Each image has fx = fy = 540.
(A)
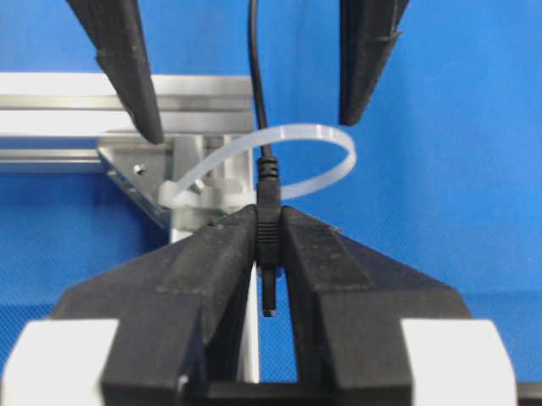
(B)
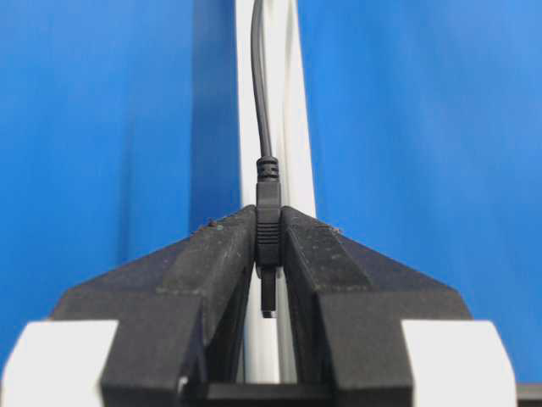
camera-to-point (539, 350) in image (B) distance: 22 centimetres.
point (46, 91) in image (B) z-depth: 26 centimetres.
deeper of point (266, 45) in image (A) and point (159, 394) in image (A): Point (266, 45) in image (A).
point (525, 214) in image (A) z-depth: 23 centimetres.
